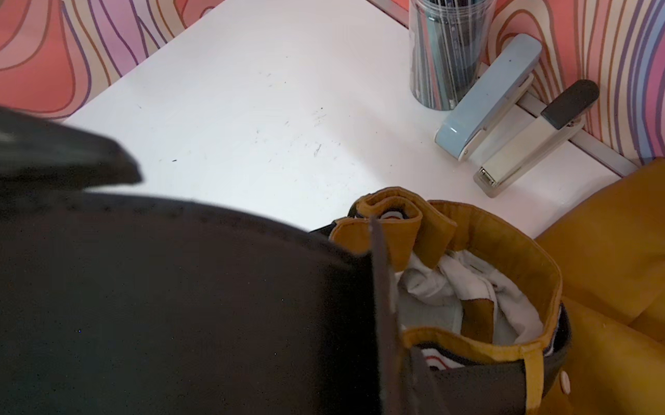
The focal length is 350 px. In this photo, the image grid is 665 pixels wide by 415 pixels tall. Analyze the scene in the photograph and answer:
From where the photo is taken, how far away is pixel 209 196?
44.9cm

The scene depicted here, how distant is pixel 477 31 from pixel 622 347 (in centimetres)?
28.6

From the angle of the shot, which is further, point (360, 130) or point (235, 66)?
point (235, 66)

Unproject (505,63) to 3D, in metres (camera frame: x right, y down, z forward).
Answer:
(0.193, -0.151, 0.353)

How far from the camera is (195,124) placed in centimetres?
49.0

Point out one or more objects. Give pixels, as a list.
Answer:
- belt (482, 399)

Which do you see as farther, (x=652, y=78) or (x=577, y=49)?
(x=577, y=49)

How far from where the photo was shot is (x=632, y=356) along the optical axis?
0.813 feet

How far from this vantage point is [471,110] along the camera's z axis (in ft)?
1.17

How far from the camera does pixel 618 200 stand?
32.7 cm

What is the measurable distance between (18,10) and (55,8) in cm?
3.7

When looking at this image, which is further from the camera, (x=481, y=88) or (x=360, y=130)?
(x=360, y=130)

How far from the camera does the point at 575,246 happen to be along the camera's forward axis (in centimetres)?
32.7

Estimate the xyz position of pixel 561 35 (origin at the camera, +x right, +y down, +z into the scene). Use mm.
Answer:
(250, -175, 333)

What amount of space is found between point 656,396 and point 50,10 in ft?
2.50

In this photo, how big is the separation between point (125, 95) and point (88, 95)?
0.364ft

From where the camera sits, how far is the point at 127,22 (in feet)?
1.83

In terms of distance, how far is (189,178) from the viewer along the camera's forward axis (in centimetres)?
46.4
